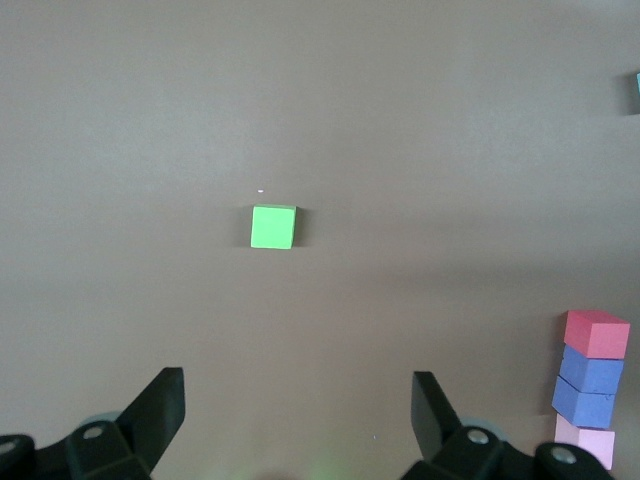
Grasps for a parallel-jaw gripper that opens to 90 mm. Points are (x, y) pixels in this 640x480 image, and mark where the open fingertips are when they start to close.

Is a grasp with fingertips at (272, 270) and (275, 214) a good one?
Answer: No

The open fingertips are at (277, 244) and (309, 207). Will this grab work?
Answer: No

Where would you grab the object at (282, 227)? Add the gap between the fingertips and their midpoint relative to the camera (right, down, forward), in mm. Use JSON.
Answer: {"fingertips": [[248, 223], [301, 226]], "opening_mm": 82, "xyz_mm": [-75, -29, 600]}

